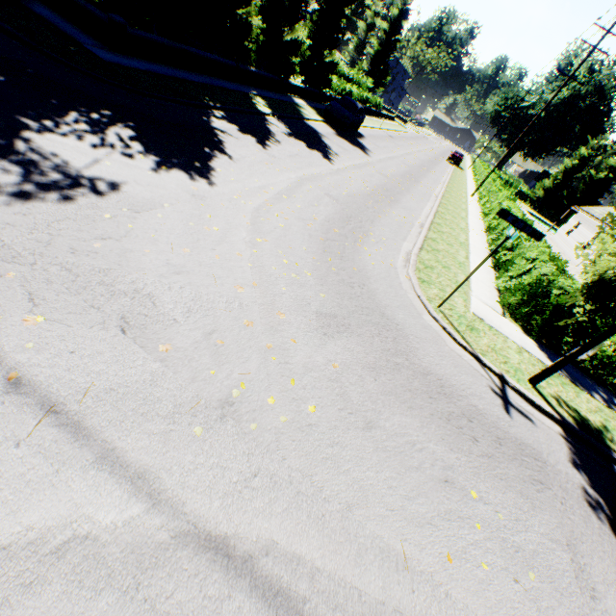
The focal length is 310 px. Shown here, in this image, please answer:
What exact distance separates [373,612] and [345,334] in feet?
11.1

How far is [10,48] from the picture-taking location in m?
7.28

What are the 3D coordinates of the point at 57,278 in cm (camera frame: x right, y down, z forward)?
(-295, -34, 362)

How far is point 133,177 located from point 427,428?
22.0ft

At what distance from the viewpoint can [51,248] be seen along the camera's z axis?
12.7 ft

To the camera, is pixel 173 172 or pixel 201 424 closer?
pixel 201 424

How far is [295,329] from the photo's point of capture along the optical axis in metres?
4.81

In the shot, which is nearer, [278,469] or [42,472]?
[42,472]

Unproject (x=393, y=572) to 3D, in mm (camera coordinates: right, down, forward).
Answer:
(826, 2562, 2986)

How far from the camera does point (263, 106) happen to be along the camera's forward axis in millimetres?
14773

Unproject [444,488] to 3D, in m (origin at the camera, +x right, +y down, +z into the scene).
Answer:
(1.74, 2.31, 3.95)

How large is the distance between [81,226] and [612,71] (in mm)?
81097

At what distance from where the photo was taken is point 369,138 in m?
24.3

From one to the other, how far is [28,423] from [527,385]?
27.3 ft

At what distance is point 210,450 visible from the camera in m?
3.03

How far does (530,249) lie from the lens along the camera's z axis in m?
10.3

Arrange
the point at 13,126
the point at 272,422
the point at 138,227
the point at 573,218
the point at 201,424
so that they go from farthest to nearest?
the point at 573,218 > the point at 13,126 > the point at 138,227 > the point at 272,422 > the point at 201,424

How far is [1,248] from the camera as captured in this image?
11.7 ft

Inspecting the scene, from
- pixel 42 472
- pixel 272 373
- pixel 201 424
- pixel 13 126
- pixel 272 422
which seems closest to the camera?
pixel 42 472

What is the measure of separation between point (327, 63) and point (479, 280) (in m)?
21.3

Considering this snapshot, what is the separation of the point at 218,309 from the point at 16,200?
10.0 feet

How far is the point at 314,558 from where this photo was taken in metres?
2.78

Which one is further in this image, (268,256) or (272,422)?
(268,256)
